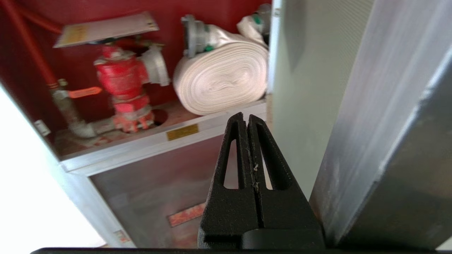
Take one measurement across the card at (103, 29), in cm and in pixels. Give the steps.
Actual size ≈ 19.4 cm
Opposite edges: (59, 37), (154, 21)
Size in pixels = sqrt((154 - 59)^2 + (37 - 21)^2) = 96 px
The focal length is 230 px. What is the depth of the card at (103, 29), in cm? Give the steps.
Depth = focal length * actual size / size in pixels = 230 * 19.4 / 96 = 46.5 cm
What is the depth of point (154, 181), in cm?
72.9
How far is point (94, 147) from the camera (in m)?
0.606
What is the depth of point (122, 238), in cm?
84.1
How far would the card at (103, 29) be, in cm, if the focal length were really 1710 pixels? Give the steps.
Depth = focal length * actual size / size in pixels = 1710 * 19.4 / 96 = 345.6 cm
